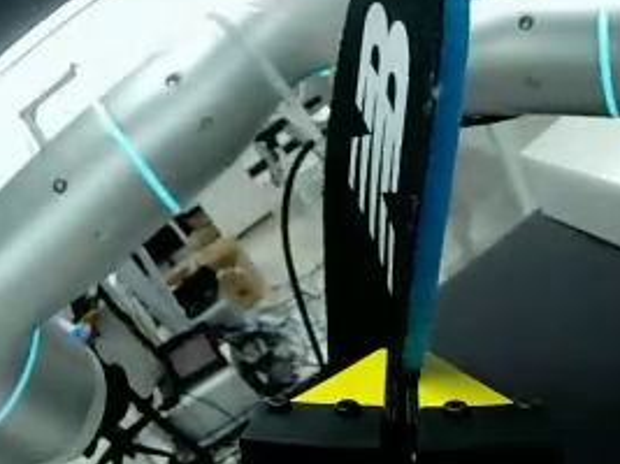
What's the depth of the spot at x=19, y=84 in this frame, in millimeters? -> Looks like 4177 mm.
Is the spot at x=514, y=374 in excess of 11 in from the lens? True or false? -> True.
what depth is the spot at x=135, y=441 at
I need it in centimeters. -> Approximately 228.5 cm.
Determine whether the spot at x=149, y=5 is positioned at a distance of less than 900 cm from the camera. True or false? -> True.
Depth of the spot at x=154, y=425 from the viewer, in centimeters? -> It's about 233.4 cm away.
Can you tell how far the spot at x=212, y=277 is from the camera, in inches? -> Its depth is about 102.6 in.
